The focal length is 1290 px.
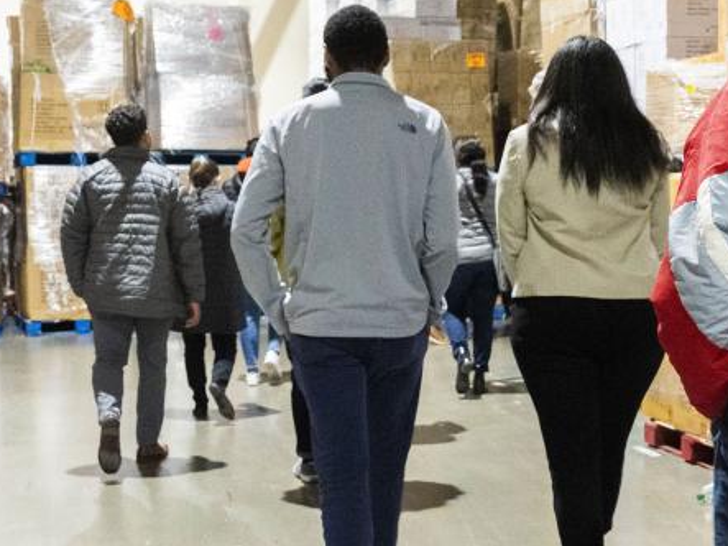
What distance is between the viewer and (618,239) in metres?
3.43

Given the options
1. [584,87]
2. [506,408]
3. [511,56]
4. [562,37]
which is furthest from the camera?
[511,56]

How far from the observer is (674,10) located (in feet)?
23.9

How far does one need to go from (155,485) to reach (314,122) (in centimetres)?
294

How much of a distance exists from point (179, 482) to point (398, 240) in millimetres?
2873

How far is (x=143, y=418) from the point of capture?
6.33m

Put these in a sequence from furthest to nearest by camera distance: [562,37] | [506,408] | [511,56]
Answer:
1. [511,56]
2. [562,37]
3. [506,408]

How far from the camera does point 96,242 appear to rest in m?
6.04

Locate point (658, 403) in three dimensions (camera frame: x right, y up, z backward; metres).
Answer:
(1.44, -0.64, -6.22)

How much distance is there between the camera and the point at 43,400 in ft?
27.4

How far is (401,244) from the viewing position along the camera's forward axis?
346 centimetres

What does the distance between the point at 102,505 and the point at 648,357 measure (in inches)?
115

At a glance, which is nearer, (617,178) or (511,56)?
(617,178)

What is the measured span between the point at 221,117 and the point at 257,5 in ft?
7.08

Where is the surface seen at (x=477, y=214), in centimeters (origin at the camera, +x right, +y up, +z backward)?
(70, 36, -797)

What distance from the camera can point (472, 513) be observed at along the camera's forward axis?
5.25 m

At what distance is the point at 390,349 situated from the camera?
3.42m

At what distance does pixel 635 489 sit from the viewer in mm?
5530

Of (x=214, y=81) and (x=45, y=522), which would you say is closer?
(x=45, y=522)

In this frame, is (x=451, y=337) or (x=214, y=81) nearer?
(x=451, y=337)

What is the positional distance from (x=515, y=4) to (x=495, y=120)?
1.20 meters

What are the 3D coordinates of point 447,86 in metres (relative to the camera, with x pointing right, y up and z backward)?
(0.73, 1.61, -11.24)

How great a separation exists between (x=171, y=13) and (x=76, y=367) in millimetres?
3814
